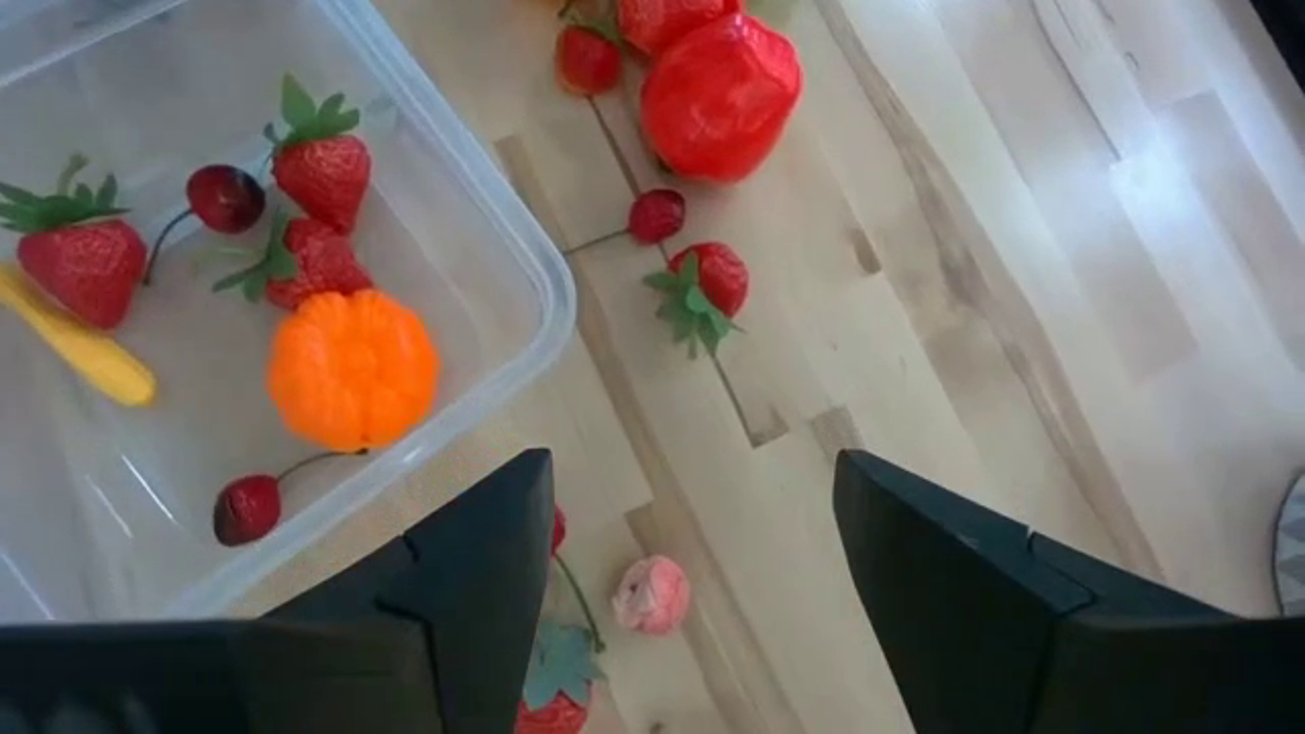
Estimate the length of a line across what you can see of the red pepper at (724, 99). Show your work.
Actual size: about 5.3 cm
Edges: (655, 65), (781, 128)
Apparent size = sqrt((781 - 655)^2 + (128 - 65)^2) = 141 px
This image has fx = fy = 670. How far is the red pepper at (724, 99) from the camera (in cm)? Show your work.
Distance = focal length * actual size / apparent size = 670 * 5.3 / 141 = 25.2 cm
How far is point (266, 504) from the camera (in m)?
0.213
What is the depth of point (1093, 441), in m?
0.290
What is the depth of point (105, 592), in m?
0.216
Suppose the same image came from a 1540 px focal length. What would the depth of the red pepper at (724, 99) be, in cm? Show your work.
Distance = focal length * actual size / apparent size = 1540 * 5.3 / 141 = 57.9 cm
